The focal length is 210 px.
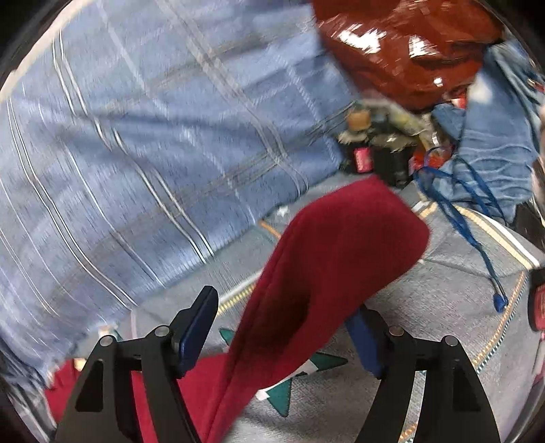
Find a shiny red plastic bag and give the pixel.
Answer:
(408, 44)

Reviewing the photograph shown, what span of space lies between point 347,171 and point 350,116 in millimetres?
85

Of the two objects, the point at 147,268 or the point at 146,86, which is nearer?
the point at 146,86

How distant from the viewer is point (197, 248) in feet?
0.882

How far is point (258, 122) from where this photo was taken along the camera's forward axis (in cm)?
23.1

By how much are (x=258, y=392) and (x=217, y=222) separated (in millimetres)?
202

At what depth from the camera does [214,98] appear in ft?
0.653

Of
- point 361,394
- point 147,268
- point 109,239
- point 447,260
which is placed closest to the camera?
point 361,394

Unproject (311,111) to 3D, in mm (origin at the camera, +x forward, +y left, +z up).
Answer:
(254, -51, 169)

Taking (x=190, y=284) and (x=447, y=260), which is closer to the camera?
(x=447, y=260)

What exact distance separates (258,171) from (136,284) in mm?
239

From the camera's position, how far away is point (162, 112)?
17.8 cm

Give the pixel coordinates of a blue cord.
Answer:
[463,226]

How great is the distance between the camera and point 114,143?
16.9 cm

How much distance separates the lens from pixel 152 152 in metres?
0.190

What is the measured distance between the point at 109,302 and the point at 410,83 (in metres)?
0.532

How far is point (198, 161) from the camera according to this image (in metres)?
0.214

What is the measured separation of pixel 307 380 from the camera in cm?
13.6

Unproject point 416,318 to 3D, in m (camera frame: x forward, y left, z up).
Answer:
(0.138, -0.120, -0.073)
